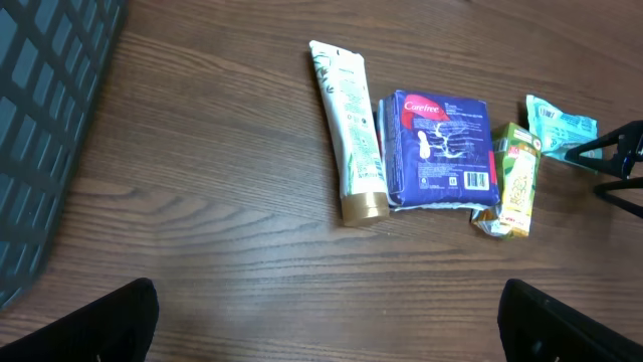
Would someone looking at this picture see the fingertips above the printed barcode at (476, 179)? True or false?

false

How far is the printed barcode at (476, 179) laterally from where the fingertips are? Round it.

right by 17 centimeters

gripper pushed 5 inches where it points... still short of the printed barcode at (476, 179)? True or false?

true

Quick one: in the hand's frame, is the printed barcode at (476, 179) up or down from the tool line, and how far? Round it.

down by 8 centimeters

